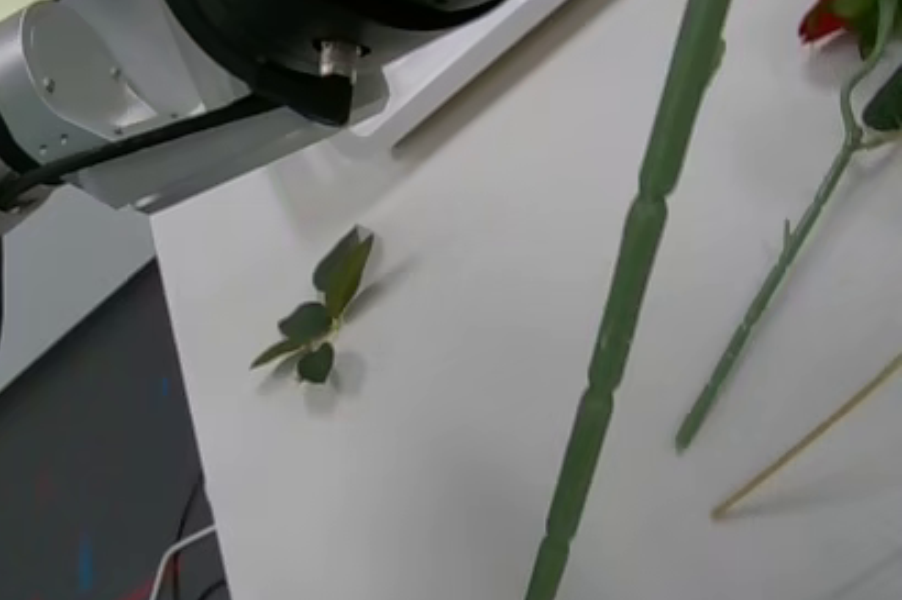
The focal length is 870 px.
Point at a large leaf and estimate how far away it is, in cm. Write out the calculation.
Pixel: (342, 286)
Edge pixels: (330, 310), (368, 235)
Span in the image = sqrt((368 - 330)**2 + (310 - 235)**2) = 84 px
Real span ~ 5.7 cm
Depth = focal length * real span / span in the image = 870 * 5.7 / 84 = 59.0 cm
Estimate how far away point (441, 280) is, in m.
0.552
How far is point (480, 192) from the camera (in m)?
0.583
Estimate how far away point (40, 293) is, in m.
2.625
